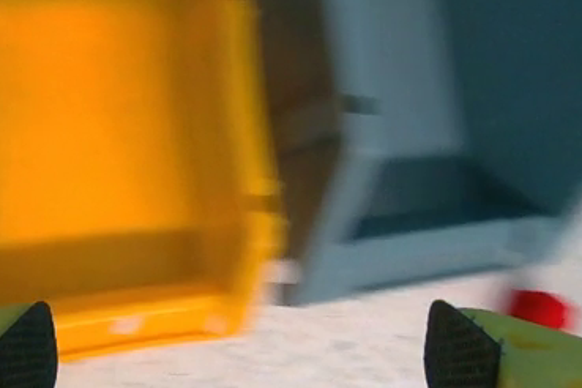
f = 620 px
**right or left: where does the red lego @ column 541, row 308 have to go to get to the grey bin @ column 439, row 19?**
left

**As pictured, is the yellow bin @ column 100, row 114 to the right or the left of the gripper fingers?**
left

